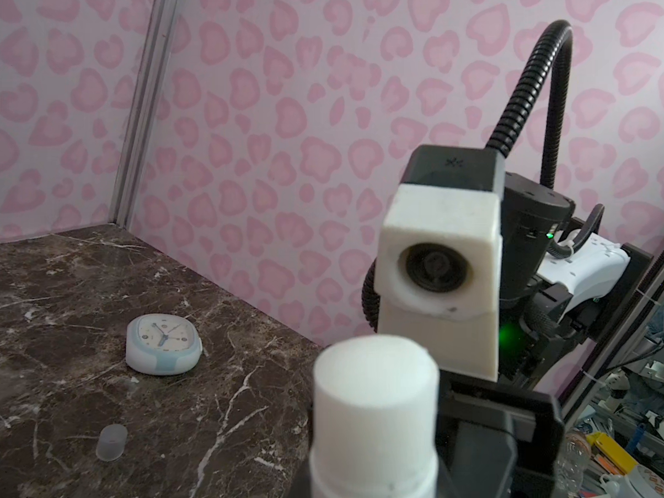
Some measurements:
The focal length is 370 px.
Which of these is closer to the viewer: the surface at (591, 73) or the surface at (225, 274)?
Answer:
The surface at (591, 73).
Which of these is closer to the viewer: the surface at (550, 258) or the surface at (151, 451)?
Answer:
The surface at (550, 258).
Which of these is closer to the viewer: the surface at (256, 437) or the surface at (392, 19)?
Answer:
The surface at (256, 437).
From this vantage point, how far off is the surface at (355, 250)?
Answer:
30.4 in.
